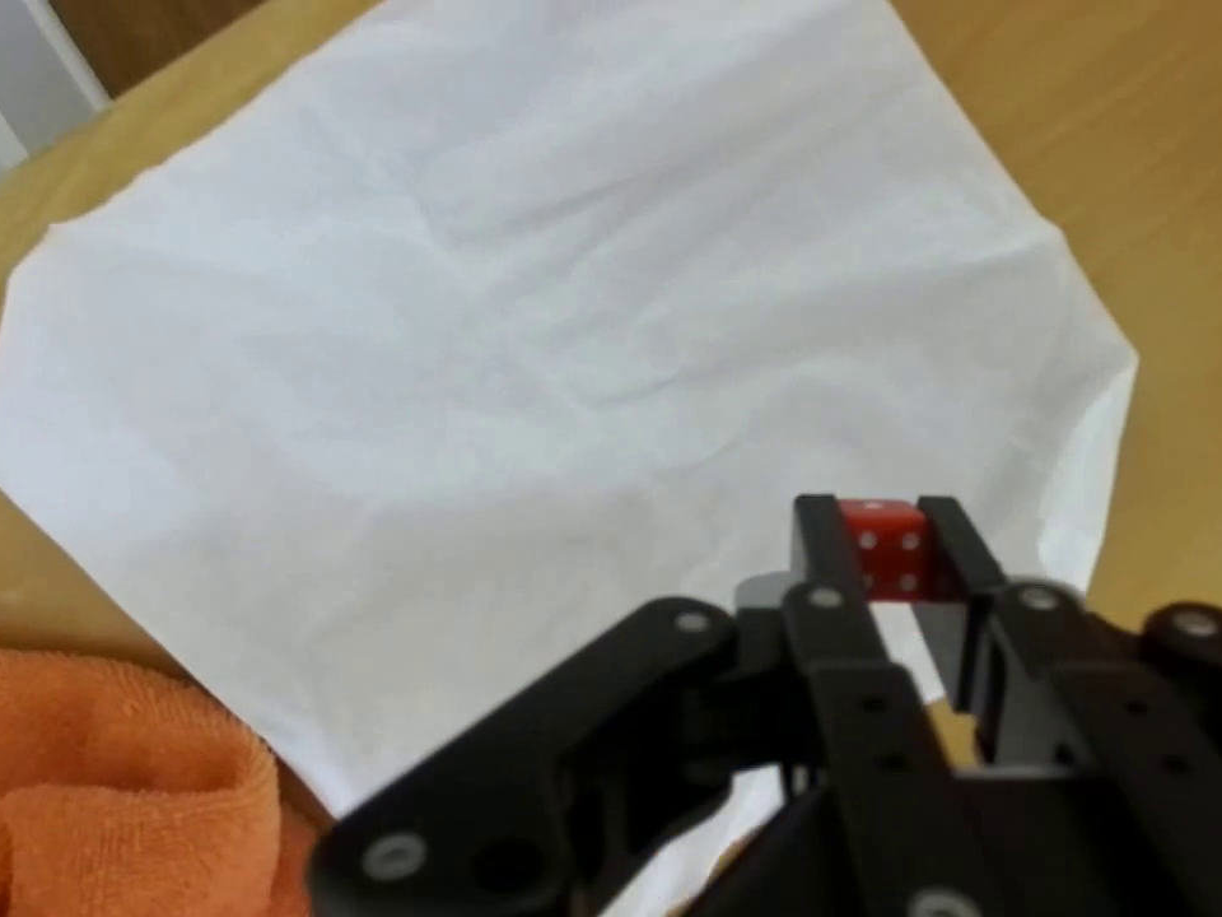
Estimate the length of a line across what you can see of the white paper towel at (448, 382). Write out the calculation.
True size ≈ 22.3 cm
Endpoints: (23, 510), (1033, 207)
Size in pixels = √((1033 - 23)² + (510 - 207)²) = 1054 px
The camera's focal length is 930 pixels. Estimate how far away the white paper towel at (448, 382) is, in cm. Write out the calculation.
Distance = focal length · true size / size in pixels = 930 · 22.3 / 1054 = 19.7 cm
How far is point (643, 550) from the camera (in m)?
0.207
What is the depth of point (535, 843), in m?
0.085
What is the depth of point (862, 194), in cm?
19.5
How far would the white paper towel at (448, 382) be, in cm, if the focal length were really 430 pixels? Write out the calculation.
Distance = focal length · true size / size in pixels = 430 · 22.3 / 1054 = 9.1 cm
